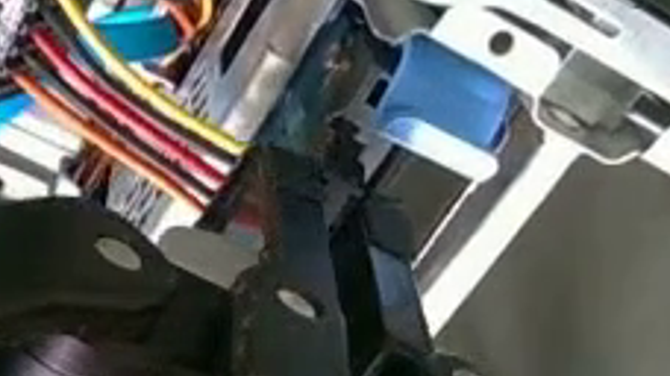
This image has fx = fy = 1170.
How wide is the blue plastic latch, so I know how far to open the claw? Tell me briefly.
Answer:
1.6cm
